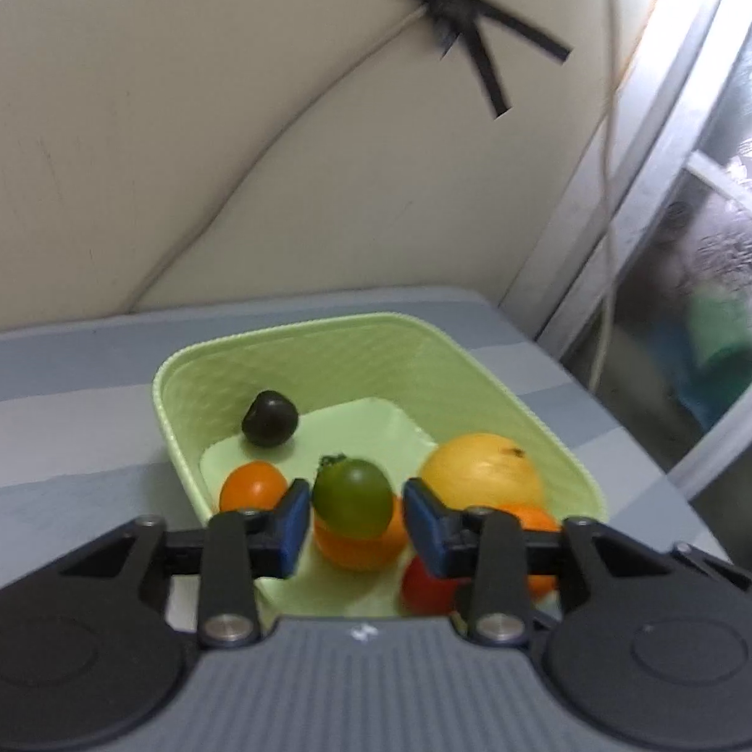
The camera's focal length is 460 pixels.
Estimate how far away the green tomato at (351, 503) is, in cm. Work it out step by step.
Physical size: about 2.7 cm
Edge pixels: (345, 537), (361, 459)
Size in pixels = sqrt((361 - 345)^2 + (537 - 459)^2) = 80 px
Distance from the camera = focal length * physical size / size in pixels = 460 * 2.7 / 80 = 15.5 cm
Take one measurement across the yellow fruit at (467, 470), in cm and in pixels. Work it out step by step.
Physical size: about 5.2 cm
Edge pixels: (419, 472), (535, 469)
Size in pixels = sqrt((535 - 419)^2 + (472 - 469)^2) = 116 px
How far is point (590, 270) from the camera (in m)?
0.48
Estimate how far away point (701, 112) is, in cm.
31.7
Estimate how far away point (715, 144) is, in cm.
32.3
